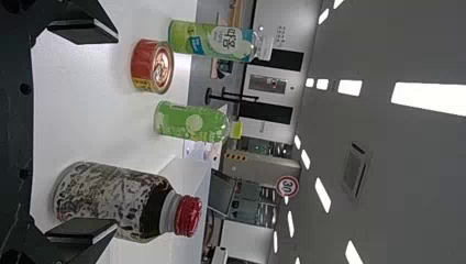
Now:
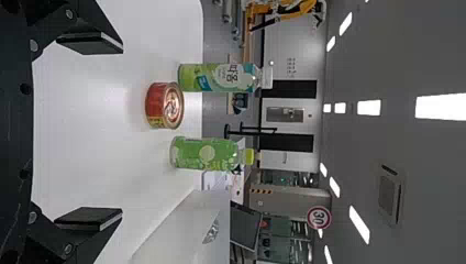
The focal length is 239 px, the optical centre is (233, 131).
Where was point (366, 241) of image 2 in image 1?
[326, 210]
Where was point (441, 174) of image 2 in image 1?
[402, 157]
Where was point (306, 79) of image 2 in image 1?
[293, 50]
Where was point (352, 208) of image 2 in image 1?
[318, 180]
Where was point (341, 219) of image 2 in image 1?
[307, 189]
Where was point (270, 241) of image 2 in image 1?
[239, 203]
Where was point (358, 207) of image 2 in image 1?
[324, 179]
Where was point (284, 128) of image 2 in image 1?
[265, 97]
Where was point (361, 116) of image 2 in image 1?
[341, 94]
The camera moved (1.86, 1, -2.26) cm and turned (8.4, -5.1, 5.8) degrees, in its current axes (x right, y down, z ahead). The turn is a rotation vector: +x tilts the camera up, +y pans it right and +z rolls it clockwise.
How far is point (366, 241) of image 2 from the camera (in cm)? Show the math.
In image 1: (326, 210)
Lens distortion: small
Corrected for the turn = (326, 210) rotated by (-8.4, 5.1, -5.8) degrees = (368, 243)
Disparity in x = 368 - 366 = 2 px, too small to triangulate
Estimated depth: about 428.4 cm
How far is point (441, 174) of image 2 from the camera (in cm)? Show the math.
In image 1: (402, 157)
Lens distortion: small
Corrected for the turn = (402, 157) rotated by (-8.4, 5.1, -5.8) degrees = (444, 176)
Disparity in x = 444 - 441 = 3 px, too small to triangulate
Estimated depth: about 249.8 cm
